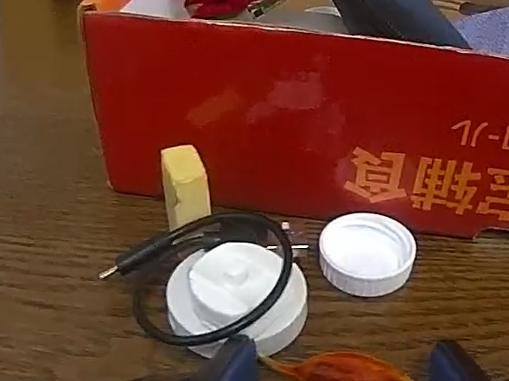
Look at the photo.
Since the small yellow block seen at x=184, y=174 won't move, the white lid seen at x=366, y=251 must go to the left in the image to meet it.
Vertical direction of the small yellow block seen at x=184, y=174 from the white lid in the frame: up
The side of the image the small yellow block seen at x=184, y=174 must move toward to reach the red cardboard box seen at x=299, y=123 is the right.
